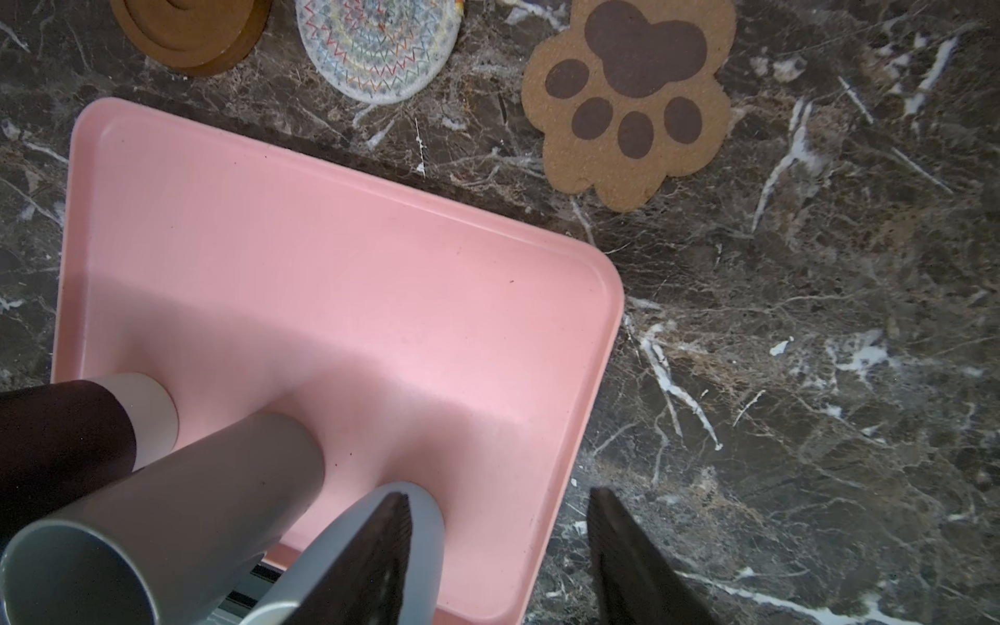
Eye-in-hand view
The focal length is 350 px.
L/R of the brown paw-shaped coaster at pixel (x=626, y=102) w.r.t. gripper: Right
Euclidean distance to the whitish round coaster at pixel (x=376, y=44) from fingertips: 24.5 cm
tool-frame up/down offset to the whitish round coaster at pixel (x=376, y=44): Up 12.8 cm
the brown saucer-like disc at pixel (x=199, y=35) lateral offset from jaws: Left 19.3 cm
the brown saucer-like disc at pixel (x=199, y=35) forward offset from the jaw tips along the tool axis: 20.8 cm
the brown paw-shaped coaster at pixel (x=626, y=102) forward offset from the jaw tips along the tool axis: 16.7 cm
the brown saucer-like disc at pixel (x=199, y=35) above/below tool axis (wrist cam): Up 13.5 cm
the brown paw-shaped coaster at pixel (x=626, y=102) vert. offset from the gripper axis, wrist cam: Up 9.8 cm
